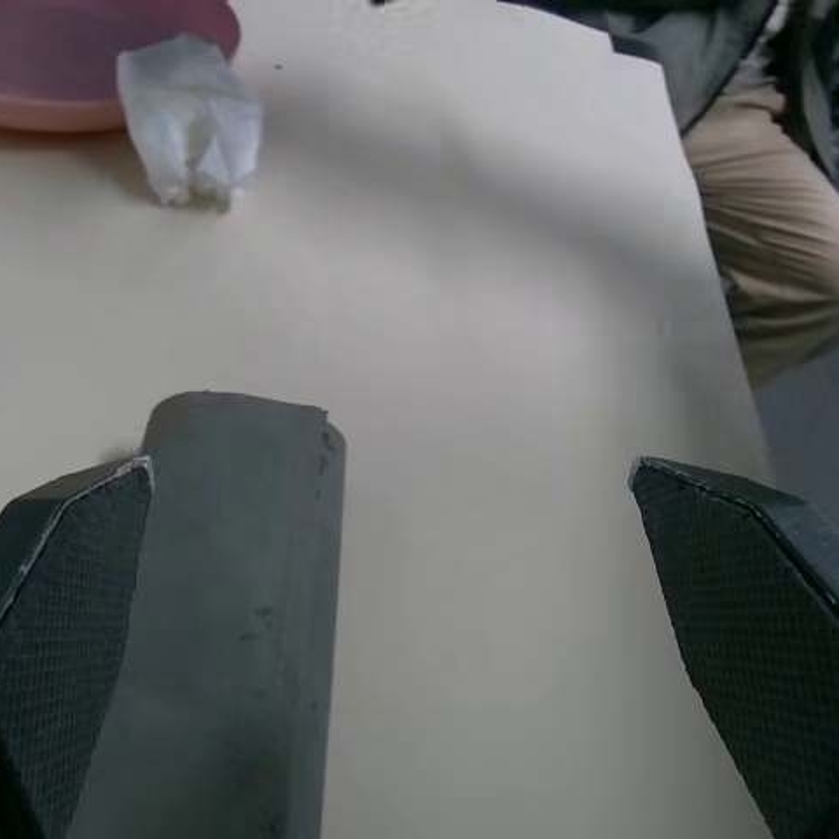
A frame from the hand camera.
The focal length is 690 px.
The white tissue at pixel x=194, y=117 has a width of 2.3 inches.
